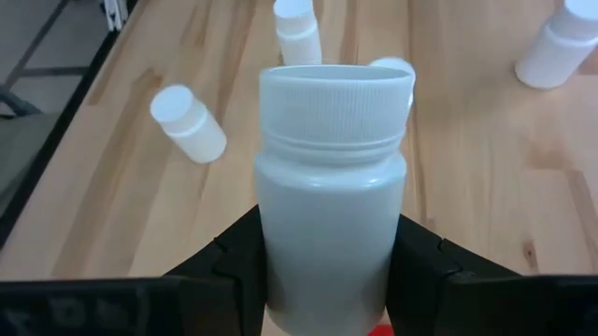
up/down in my cam frame to face the bottle near [331, 190] -> Nudge it up.
